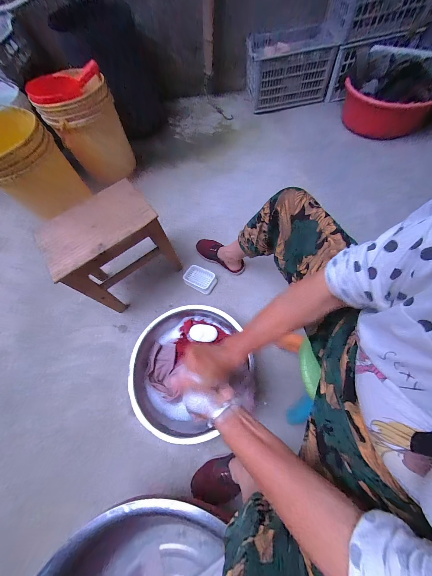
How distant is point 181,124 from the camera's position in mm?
1259

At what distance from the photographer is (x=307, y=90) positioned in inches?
50.02

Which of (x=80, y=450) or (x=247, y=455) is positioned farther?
(x=80, y=450)

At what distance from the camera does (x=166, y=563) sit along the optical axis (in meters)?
0.499

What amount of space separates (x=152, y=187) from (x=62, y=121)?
0.421m

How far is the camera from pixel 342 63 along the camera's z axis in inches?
46.49

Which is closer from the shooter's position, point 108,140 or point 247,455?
point 247,455

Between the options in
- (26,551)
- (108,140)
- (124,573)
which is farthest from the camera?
(108,140)

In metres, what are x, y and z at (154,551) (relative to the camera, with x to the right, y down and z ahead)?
(-0.142, 0.609, 0.508)

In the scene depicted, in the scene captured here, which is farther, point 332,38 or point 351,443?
point 332,38

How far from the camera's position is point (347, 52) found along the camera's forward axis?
114.1cm

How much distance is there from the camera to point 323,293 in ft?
1.070

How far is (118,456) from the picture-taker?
2.113ft

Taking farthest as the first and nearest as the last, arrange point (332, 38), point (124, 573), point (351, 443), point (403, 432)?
1. point (332, 38)
2. point (124, 573)
3. point (351, 443)
4. point (403, 432)

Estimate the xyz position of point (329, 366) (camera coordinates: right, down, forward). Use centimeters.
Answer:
(18.8, 12.8, 34.4)

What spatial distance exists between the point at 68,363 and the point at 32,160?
28.58 inches

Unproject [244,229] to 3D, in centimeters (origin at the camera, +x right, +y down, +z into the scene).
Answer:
(9.1, -18.5, 64.8)

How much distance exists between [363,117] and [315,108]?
0.509 meters

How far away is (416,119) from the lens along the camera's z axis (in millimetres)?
976

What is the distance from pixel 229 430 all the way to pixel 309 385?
0.244 meters

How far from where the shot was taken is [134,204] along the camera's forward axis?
0.614m

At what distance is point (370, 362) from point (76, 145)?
135.6 cm

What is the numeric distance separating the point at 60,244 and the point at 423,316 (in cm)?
77.3
